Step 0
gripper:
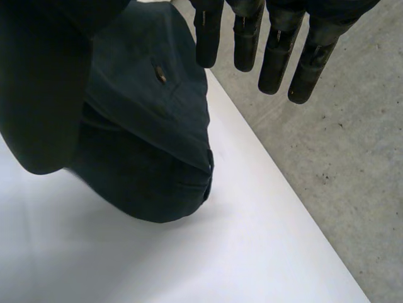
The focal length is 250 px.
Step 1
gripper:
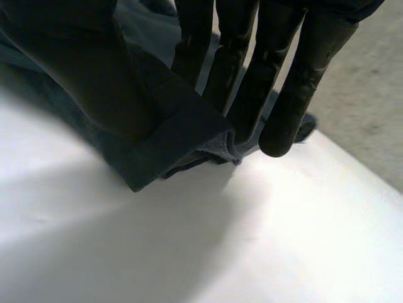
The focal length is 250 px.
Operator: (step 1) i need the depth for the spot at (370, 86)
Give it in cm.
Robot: 53.5 centimeters
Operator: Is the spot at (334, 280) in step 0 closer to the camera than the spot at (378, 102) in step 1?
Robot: yes
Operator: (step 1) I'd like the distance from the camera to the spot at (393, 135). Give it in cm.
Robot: 51.9 centimeters
